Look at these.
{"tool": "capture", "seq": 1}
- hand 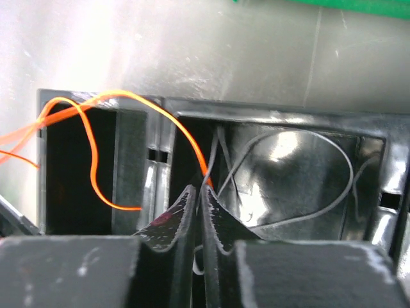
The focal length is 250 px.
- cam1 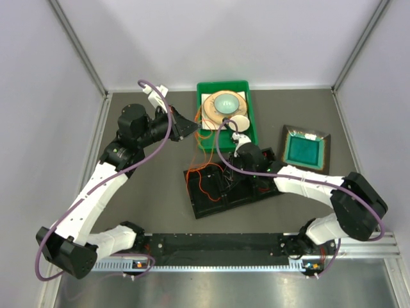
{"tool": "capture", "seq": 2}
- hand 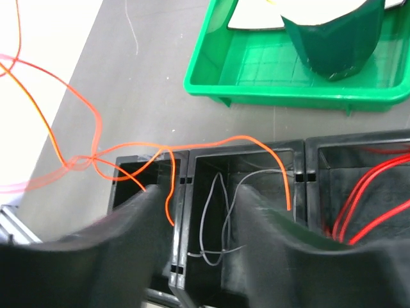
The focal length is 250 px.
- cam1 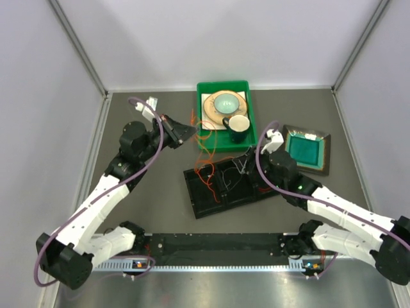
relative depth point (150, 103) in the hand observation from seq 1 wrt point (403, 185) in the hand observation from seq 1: 1.9 inches
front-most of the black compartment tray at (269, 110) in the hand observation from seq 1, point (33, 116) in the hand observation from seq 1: the black compartment tray at (269, 110) in the hand observation from seq 1
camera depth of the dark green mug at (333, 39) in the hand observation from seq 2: 8.4 inches
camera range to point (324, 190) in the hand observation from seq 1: 7.2 inches
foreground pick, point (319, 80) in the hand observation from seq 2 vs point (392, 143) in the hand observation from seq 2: point (392, 143) in the hand observation from seq 2
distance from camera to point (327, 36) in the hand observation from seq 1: 6.9 inches
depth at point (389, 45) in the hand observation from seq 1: 6.3 inches
